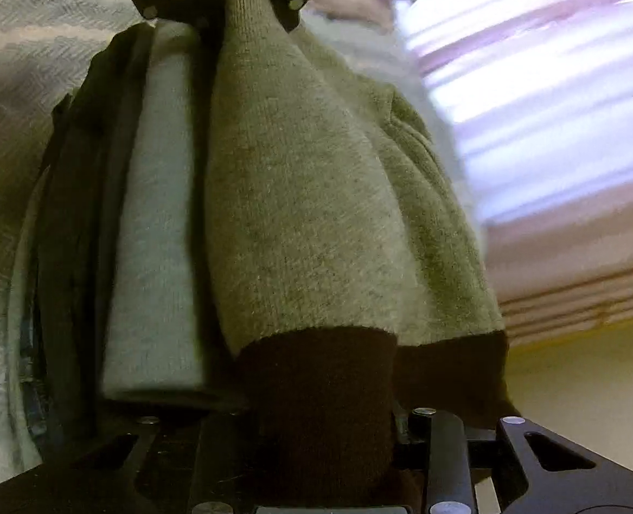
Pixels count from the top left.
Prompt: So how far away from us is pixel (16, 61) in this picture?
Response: 0.25 m

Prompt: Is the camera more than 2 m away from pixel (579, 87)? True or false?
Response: false

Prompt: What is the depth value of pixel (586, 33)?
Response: 1.15 m

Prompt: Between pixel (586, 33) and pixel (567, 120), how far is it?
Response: 0.38 m

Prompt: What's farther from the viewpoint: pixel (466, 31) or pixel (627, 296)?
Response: pixel (466, 31)

